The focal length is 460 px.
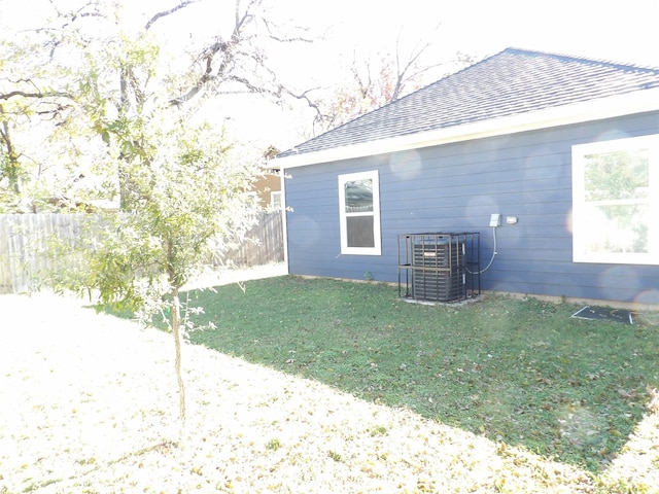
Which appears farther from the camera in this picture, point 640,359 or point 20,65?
point 20,65

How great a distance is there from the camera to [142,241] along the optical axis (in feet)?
8.57

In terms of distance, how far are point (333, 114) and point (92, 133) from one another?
19752 millimetres

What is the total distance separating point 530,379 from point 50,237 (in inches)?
148

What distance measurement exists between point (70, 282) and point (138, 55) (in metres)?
1.43

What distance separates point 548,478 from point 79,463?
279 cm

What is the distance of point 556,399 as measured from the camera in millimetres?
3469

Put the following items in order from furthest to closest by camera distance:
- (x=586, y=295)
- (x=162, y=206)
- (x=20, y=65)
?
(x=20, y=65), (x=586, y=295), (x=162, y=206)

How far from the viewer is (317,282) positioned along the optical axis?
30.6ft

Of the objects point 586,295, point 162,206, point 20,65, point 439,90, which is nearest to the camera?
point 162,206

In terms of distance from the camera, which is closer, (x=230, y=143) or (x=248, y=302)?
(x=230, y=143)

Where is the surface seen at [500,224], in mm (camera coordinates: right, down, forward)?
(2569, -332, 6844)

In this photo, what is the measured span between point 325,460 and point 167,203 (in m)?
1.81

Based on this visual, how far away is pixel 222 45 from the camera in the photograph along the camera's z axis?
1633 centimetres

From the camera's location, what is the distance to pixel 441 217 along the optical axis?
7.62 m

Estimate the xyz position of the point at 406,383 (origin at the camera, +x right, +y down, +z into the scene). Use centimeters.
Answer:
(66, 117, 393)

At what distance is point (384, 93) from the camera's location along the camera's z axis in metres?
24.4

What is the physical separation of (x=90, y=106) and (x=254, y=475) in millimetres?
2372

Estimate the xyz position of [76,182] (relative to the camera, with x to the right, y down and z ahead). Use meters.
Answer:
(-1.63, -0.41, 2.94)

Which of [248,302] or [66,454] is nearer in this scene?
[66,454]

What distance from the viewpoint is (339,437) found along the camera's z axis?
3023 millimetres

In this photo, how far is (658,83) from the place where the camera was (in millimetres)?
5289

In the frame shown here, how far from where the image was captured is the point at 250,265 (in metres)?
13.6
